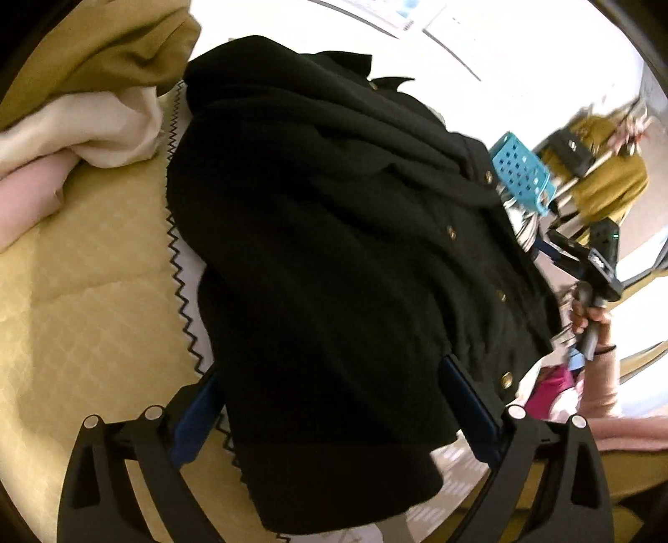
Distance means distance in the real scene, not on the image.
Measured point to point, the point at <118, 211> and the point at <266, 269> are 0.111 m apart.
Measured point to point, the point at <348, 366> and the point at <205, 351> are 0.072 m apart.
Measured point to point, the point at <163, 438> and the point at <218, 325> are 0.061 m apart.
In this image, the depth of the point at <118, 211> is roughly 0.114 m.
